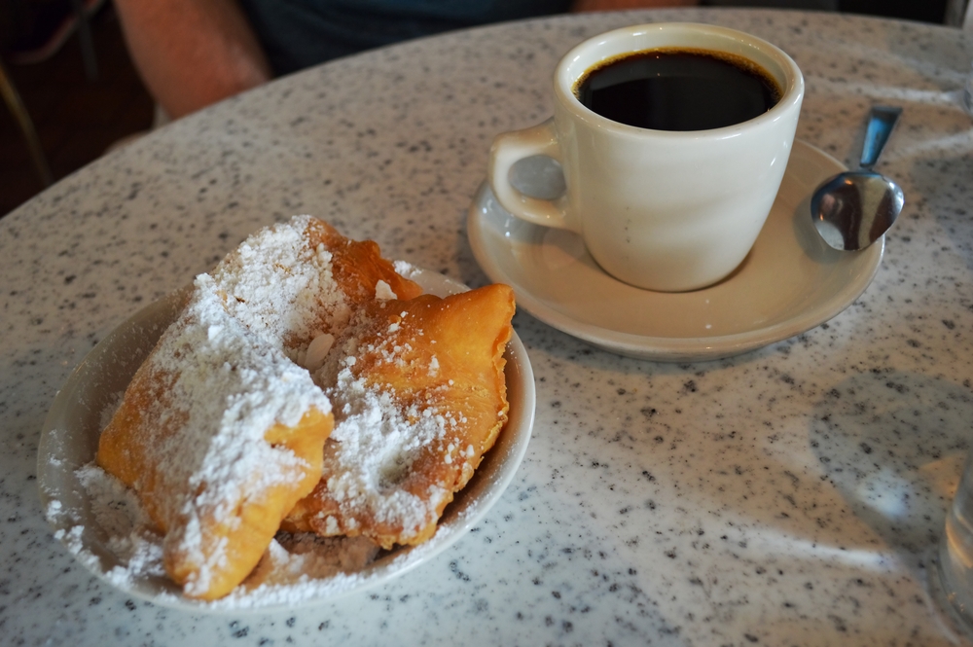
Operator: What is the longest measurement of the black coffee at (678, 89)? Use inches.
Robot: 3.0in
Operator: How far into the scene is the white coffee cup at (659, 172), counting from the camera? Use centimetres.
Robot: 37.8cm
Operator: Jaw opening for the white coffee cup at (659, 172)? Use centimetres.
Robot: 9.6cm
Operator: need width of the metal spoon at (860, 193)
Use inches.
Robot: 1.2in
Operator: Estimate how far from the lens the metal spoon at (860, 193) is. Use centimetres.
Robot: 43.2cm
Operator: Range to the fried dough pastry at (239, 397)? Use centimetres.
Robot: 30.3cm
